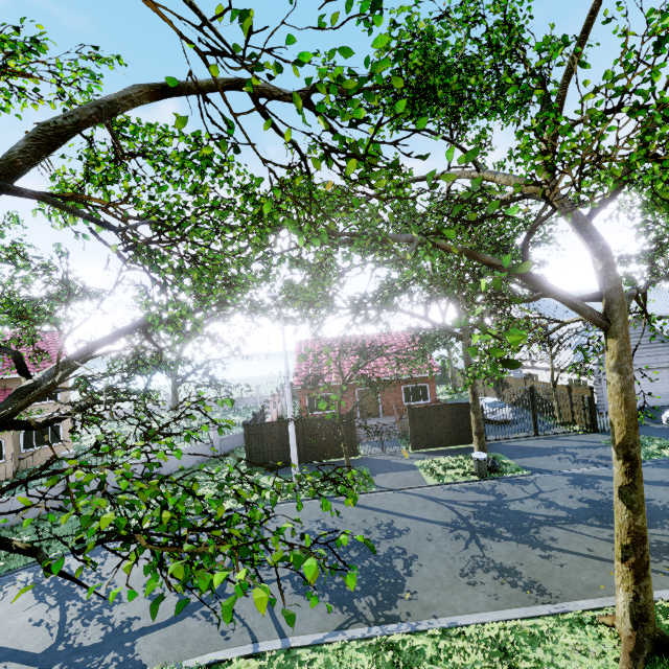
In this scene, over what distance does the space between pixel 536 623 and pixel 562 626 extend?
489 mm

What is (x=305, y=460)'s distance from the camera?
18.5m

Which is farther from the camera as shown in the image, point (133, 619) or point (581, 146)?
point (133, 619)

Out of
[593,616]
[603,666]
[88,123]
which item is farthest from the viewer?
[593,616]

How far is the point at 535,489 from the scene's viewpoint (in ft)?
43.6

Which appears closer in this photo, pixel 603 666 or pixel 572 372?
pixel 603 666

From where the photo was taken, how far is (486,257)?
7.72m

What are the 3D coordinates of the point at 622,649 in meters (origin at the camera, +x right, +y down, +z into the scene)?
(5.35, 5.86, 6.21)

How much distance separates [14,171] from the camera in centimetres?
423

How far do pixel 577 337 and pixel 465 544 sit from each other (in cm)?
2038

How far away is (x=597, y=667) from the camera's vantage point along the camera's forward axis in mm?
6164

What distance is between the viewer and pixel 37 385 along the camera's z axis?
5078mm

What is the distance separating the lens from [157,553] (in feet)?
8.32

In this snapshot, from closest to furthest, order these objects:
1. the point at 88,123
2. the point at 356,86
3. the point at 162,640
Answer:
the point at 356,86
the point at 88,123
the point at 162,640

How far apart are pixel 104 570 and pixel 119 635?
344cm

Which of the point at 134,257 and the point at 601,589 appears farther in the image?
the point at 601,589

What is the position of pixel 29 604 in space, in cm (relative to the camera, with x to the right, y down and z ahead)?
(-854, 757, 938)

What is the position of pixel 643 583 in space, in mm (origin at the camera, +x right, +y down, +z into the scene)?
(5865, 4734, 6352)

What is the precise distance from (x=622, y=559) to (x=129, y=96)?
38.1 feet

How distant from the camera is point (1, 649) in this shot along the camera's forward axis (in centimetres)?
791

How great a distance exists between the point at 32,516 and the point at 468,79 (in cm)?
2239

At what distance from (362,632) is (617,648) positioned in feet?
16.4

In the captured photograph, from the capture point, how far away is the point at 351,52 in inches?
110
